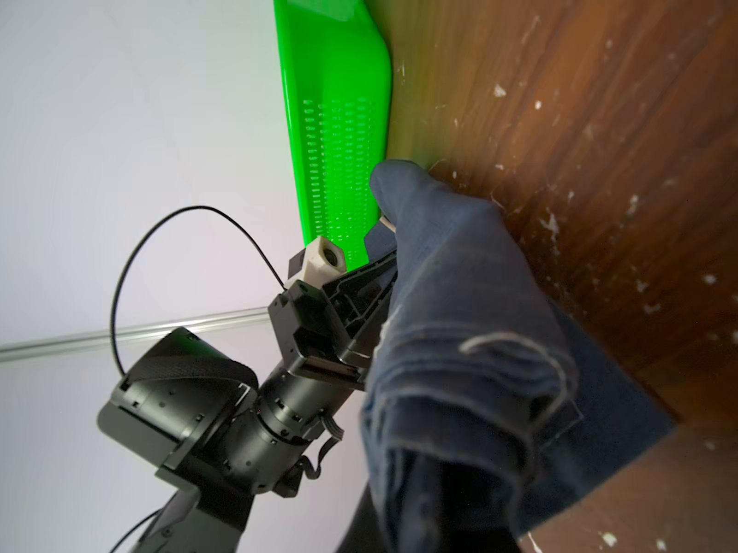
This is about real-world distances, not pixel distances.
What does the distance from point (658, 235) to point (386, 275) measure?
16.3cm

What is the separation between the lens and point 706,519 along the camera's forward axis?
0.235 ft

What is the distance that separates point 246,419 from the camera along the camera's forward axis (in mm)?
234

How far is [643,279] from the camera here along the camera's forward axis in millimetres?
80

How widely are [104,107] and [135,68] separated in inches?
2.99

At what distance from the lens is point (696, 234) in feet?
0.216

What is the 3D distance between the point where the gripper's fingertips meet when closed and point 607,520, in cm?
8.3

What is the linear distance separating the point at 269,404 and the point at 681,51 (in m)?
0.255

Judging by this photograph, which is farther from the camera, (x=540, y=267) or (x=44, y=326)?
(x=44, y=326)

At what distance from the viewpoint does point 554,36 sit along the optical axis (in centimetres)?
9.8

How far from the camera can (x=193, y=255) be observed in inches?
28.95

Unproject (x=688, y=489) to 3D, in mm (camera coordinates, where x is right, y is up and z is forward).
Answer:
(87, -54, 75)

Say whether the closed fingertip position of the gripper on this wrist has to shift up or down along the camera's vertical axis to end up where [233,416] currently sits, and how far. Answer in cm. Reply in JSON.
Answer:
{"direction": "down", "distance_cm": 4.6}

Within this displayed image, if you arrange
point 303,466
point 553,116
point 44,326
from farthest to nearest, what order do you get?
point 44,326 → point 303,466 → point 553,116

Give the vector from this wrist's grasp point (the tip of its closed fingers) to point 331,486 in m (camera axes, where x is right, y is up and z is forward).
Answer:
(-0.088, -0.379, 0.597)

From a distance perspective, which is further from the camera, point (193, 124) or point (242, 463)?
point (193, 124)

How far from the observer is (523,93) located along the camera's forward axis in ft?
0.377

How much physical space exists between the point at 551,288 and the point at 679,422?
54mm

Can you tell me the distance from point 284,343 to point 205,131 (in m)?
0.463

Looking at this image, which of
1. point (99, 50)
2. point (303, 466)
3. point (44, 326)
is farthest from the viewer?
point (44, 326)

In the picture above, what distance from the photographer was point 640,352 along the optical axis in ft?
0.276

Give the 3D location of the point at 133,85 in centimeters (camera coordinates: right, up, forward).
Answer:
(-31.7, 24.3, 46.1)

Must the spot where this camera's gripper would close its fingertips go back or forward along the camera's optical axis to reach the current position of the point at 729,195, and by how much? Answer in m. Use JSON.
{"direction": "back", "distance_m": 0.036}

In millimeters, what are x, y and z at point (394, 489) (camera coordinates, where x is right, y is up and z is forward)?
(5, -40, 62)

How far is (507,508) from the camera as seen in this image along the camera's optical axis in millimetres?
62

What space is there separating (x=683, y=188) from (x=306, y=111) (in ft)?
0.882

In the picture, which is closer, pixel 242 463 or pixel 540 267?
pixel 540 267
